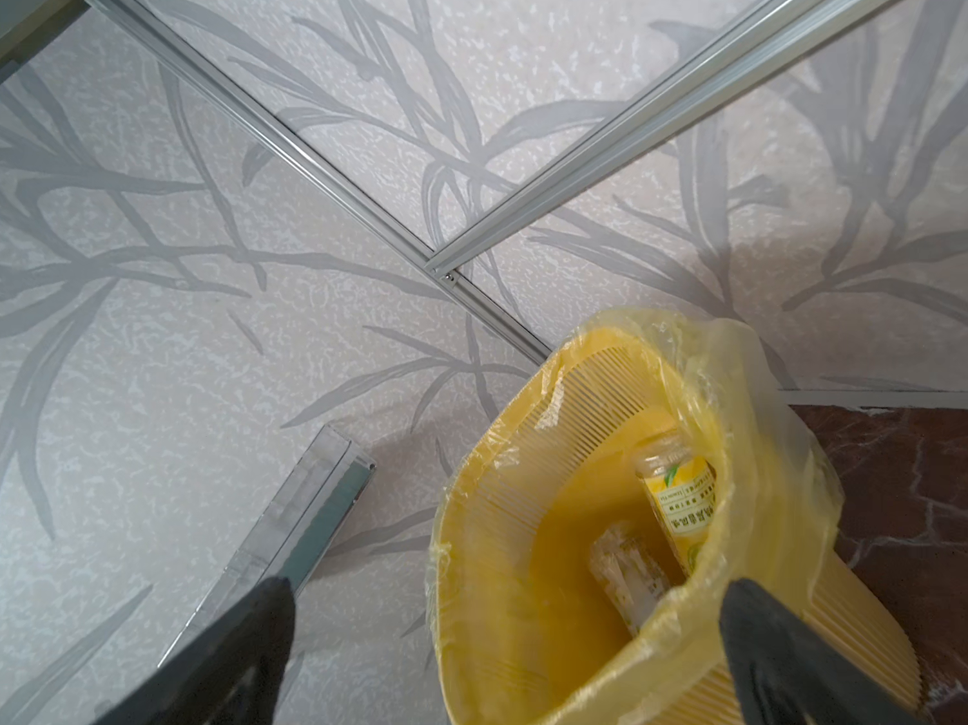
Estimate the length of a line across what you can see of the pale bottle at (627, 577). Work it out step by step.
Actual size ≈ 5.5 cm
Edges: (605, 592), (655, 560)
Size in pixels = √((655 - 605)² + (592 - 560)²) = 59 px
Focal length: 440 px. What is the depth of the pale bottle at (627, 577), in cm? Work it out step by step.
Depth = focal length · actual size / size in pixels = 440 · 5.5 / 59 = 41.0 cm
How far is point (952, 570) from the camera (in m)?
0.348
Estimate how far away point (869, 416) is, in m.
0.457
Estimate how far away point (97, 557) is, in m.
0.547
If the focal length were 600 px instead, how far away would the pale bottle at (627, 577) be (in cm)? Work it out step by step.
Depth = focal length · actual size / size in pixels = 600 · 5.5 / 59 = 55.9 cm
